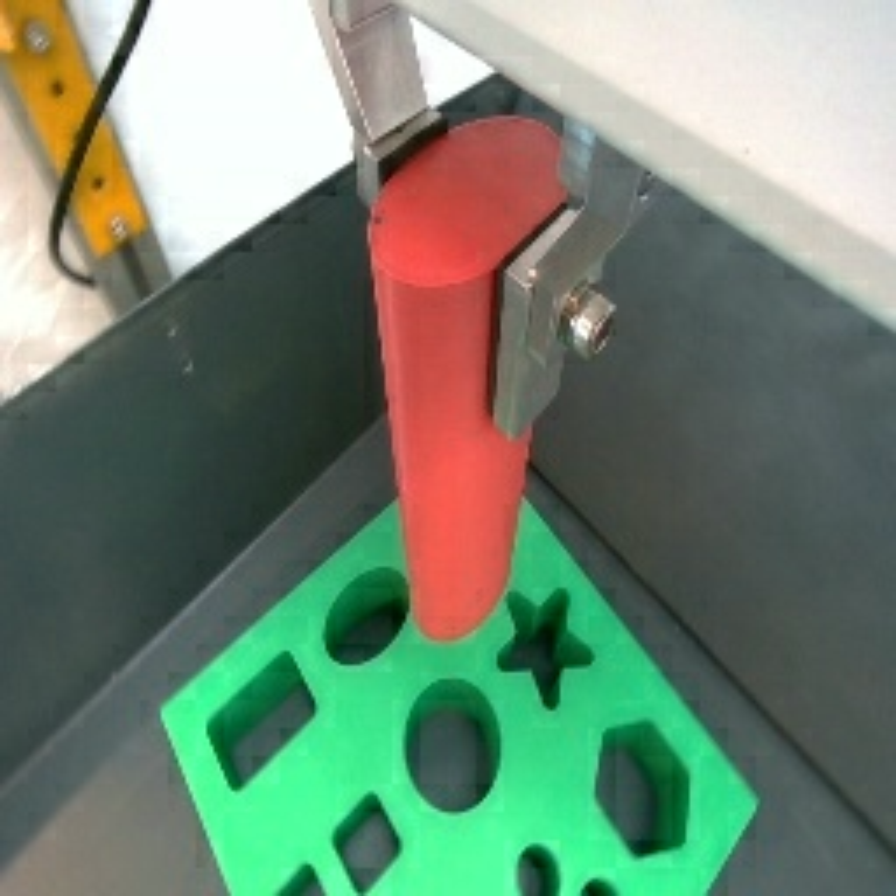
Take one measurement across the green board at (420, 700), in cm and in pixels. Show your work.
Physical size ≈ 28.5 cm
Endpoints: (169, 700), (680, 700)
Apparent size = 680 − 169 = 511 px
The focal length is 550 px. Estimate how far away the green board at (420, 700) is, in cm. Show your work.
Depth = focal length × physical size / apparent size = 550 × 28.5 / 511 = 30.7 cm
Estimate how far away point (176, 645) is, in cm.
36.0
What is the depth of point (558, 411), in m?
0.413
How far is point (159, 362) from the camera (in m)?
0.308
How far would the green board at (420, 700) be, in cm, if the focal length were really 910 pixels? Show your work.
Depth = focal length × physical size / apparent size = 910 × 28.5 / 511 = 50.8 cm
